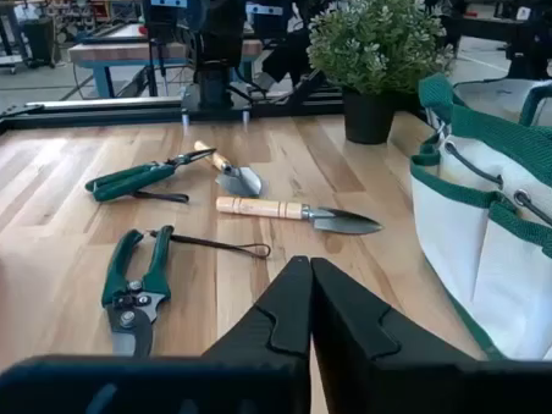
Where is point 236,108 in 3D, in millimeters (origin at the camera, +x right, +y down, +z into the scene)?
(-73, -180, 723)

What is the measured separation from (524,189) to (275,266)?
205 mm

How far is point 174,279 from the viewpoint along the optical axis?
1.114 ft

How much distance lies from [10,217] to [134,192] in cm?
13.4

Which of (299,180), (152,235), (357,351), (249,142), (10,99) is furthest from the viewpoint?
(10,99)

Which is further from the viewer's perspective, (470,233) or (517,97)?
(517,97)

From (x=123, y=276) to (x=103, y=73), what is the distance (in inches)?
55.35

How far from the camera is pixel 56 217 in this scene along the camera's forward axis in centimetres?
42.8

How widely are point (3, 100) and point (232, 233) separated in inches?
164.02

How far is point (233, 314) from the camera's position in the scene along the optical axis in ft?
0.996

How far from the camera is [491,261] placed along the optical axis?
23.8cm

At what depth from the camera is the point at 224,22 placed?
0.500 metres

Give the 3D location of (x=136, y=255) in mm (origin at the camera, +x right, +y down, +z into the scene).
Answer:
(-131, 46, 367)

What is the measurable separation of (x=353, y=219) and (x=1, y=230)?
1.216 feet

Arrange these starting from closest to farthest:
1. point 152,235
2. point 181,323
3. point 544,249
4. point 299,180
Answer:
point 544,249
point 181,323
point 152,235
point 299,180

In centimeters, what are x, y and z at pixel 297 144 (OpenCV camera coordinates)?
(3.3, -9.6, 61.4)

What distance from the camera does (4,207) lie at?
0.451 meters

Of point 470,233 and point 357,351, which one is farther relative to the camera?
point 470,233

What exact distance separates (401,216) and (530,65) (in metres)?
0.571

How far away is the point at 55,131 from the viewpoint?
0.685 m

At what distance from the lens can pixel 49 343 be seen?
10.99 inches

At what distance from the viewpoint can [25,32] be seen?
4.159 metres

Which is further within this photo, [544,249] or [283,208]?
[283,208]
